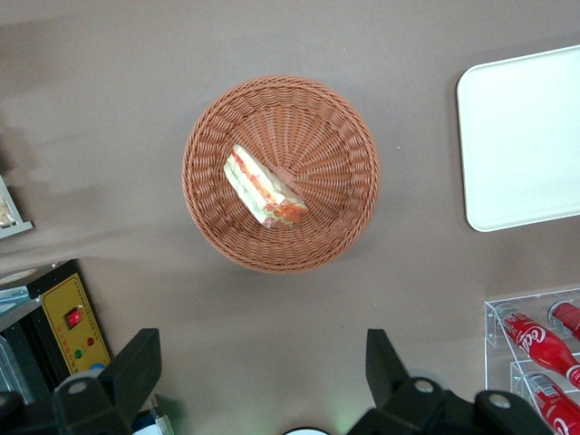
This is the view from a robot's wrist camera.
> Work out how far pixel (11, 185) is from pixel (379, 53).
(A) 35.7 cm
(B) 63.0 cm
B
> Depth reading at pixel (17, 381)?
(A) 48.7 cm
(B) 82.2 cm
A
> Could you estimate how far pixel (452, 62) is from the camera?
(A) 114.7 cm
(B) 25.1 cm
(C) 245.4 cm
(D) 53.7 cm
D
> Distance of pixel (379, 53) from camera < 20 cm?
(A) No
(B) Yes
A
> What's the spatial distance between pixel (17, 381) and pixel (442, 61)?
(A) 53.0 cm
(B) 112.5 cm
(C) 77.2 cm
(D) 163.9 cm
C
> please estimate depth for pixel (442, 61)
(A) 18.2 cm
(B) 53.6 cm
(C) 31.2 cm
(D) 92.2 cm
B
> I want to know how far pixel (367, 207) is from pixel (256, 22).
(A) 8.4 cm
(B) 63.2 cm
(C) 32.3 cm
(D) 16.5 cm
C
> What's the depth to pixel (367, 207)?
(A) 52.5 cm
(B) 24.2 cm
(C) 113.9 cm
A
